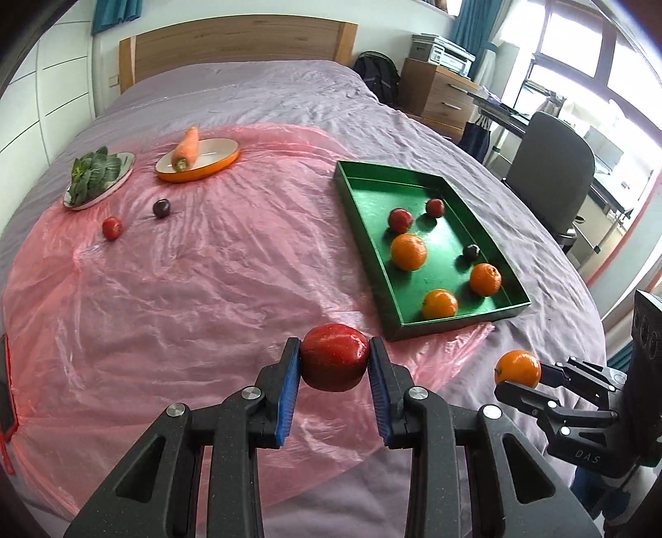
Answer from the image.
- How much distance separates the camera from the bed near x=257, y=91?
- 78.8 cm from the camera.
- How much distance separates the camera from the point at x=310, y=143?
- 44.7 cm from the camera.
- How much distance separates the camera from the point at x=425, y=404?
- 7.1 cm from the camera.
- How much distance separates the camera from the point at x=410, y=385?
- 8.4 cm from the camera.
